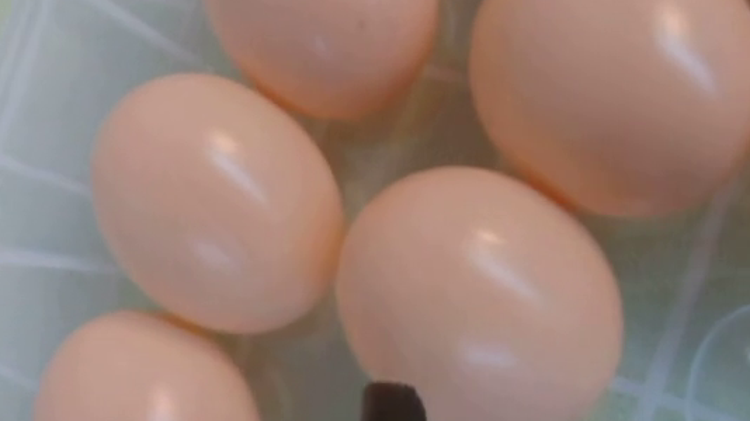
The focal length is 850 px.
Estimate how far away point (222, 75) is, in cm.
18.8
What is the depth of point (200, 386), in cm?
15.0
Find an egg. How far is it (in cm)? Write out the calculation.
Position in the image: (478, 303)
Edge pixels: (363, 212), (598, 396)
Span in the image = sqrt((598 - 363)^2 + (396 - 212)^2) = 298 px
Actual span ≈ 4.6 cm
Depth = focal length * actual span / span in the image = 850 * 4.6 / 298 = 13.1 cm
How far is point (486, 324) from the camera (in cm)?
12.6
